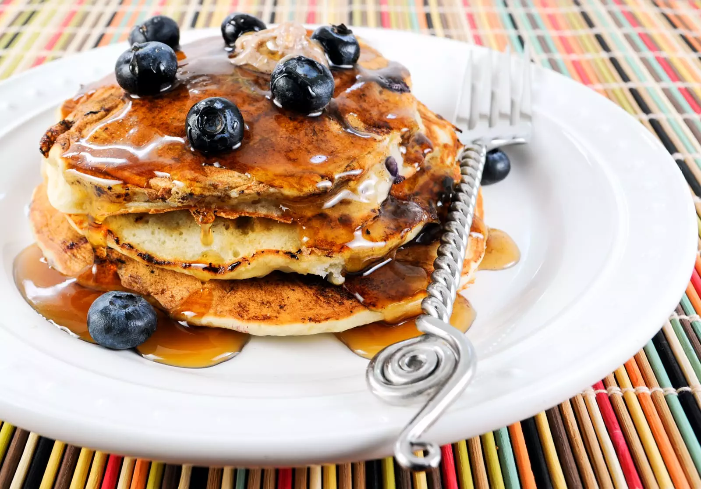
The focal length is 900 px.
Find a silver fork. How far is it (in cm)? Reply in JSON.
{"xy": [440, 340], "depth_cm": 18.3}
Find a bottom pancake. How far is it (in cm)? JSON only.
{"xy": [261, 293], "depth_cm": 21.7}
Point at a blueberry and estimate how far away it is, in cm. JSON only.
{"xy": [121, 320], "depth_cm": 20.1}
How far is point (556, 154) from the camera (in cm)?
26.2
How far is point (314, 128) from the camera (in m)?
0.21
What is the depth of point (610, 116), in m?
0.26
